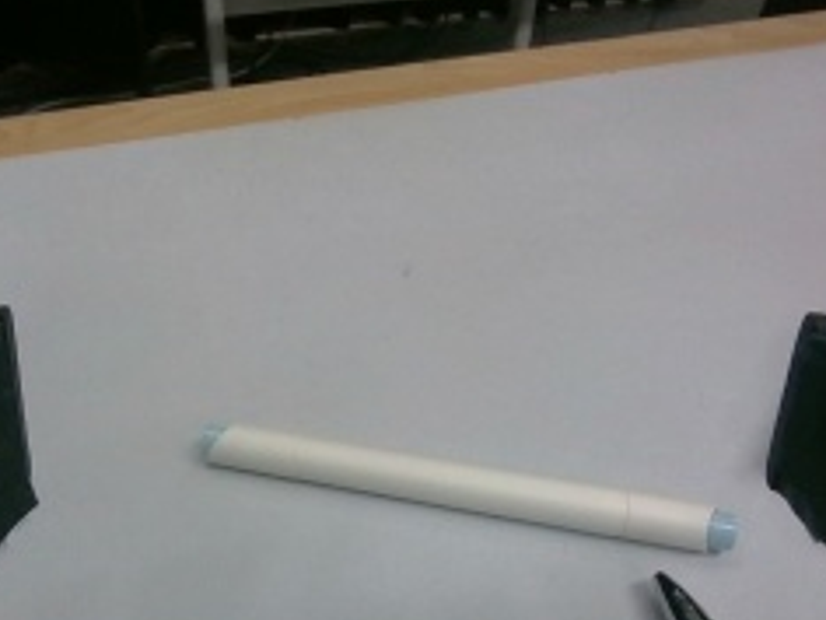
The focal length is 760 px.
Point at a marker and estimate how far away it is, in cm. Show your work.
Location: (467, 485)
Edge pixels: (200, 441), (735, 535)
Size in the image = sqrt((735 - 200)^2 + (535 - 441)^2) = 543 px
Real size: about 14.8 cm
Distance = focal length * real size / size in the image = 760 * 14.8 / 543 = 20.7 cm
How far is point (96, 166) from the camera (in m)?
0.37
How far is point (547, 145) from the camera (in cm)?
38.8
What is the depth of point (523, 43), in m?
1.85
